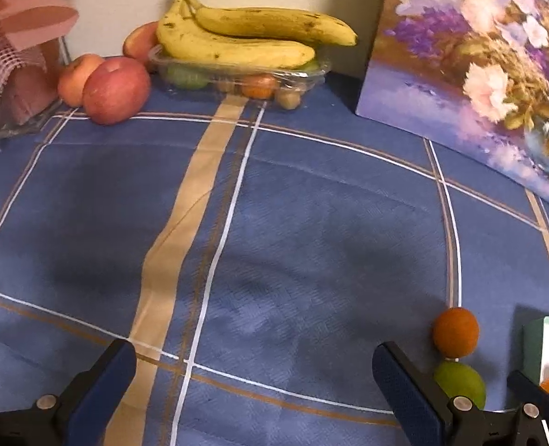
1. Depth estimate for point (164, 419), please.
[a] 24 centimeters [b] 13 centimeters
[b] 13 centimeters
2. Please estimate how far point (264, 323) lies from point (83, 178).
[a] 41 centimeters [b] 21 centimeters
[b] 21 centimeters
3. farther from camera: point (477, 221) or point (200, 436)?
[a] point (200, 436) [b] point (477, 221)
[b] point (477, 221)
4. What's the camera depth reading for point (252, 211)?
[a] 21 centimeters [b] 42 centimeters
[a] 21 centimeters
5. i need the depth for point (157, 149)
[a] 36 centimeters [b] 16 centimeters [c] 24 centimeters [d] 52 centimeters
[c] 24 centimeters
